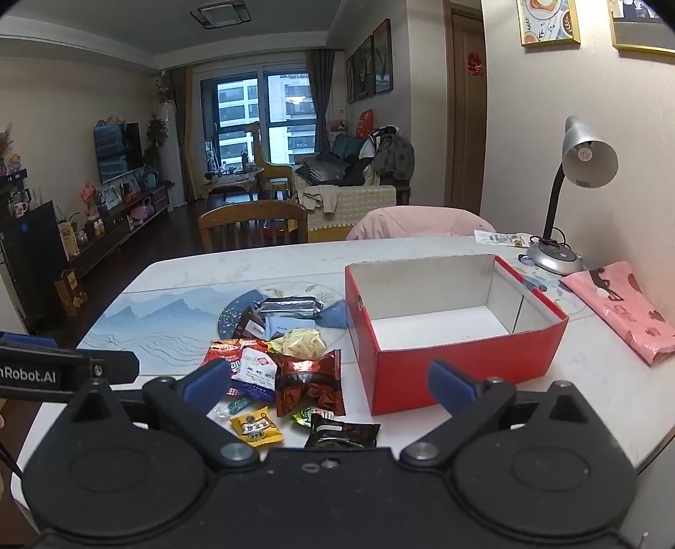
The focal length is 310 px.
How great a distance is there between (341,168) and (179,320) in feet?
8.015

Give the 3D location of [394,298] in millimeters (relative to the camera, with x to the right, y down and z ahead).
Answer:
(105, 18, 528)

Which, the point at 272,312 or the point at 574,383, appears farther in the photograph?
the point at 272,312

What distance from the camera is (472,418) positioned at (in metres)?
0.068

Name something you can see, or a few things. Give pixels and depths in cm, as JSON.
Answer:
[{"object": "brown foil packet", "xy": [309, 380], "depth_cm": 35.6}, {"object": "red box", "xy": [464, 357], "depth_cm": 32.9}, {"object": "dark packet", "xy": [341, 435], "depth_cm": 30.9}]

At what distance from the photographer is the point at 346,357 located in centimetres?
46.6

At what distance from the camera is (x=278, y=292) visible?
0.639m

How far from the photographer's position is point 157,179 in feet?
12.977

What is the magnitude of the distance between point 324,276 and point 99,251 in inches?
111.84

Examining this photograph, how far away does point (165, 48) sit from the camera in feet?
10.101

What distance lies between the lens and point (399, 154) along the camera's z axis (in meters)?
2.131

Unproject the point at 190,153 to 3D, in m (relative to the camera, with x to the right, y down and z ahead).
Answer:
(-2.262, -2.135, 4.326)

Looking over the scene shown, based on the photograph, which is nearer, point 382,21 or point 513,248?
point 513,248

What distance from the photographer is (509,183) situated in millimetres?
1098

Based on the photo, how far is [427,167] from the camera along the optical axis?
2.225 metres

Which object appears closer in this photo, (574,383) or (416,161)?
(574,383)

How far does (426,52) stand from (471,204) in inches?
51.51

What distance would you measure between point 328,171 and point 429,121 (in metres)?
1.020
